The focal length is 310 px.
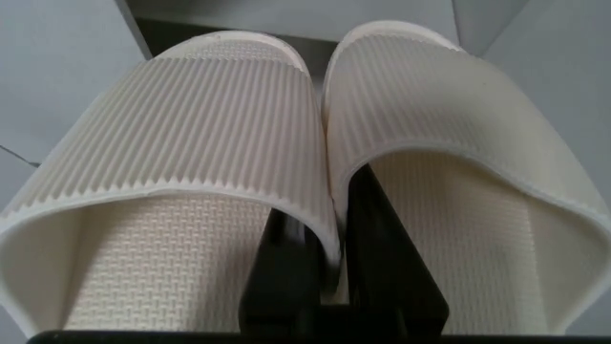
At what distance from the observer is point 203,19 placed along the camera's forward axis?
289 mm

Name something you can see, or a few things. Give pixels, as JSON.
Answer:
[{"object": "white slippers", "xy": [191, 143]}]
